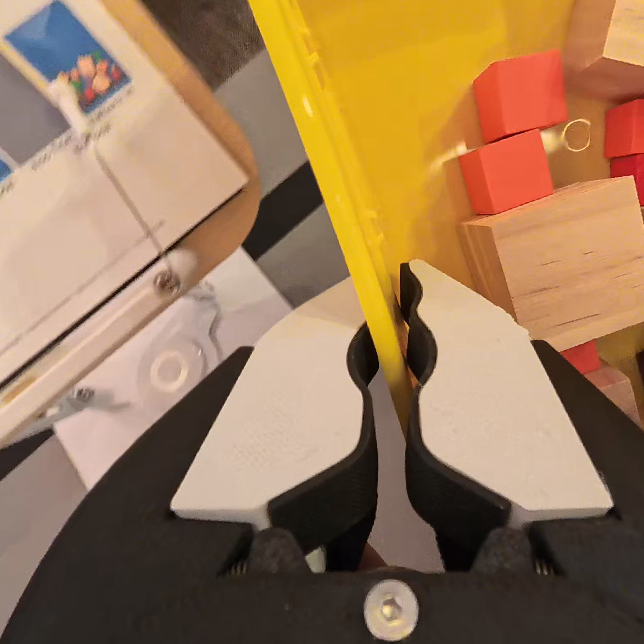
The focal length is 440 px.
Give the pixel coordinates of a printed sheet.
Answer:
(10, 118)

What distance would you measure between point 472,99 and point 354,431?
0.493 feet

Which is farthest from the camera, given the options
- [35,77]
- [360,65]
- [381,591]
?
[35,77]

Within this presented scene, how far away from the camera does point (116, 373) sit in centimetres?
43.5

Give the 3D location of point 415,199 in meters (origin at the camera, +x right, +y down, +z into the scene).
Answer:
(0.041, -0.051, 0.176)

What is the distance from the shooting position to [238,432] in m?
0.079

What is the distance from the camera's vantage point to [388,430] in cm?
35.4

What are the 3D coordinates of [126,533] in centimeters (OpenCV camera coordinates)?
(-2.5, 2.9, 6.7)

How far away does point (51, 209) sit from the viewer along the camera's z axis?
22.7 centimetres

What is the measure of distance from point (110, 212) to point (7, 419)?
10.9 centimetres

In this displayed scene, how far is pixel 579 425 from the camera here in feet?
0.229

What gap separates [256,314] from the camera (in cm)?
40.9

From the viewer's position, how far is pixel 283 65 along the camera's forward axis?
8.6 cm

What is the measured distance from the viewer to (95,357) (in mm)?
237

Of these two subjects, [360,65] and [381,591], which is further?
[360,65]

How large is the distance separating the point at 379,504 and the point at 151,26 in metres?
0.329
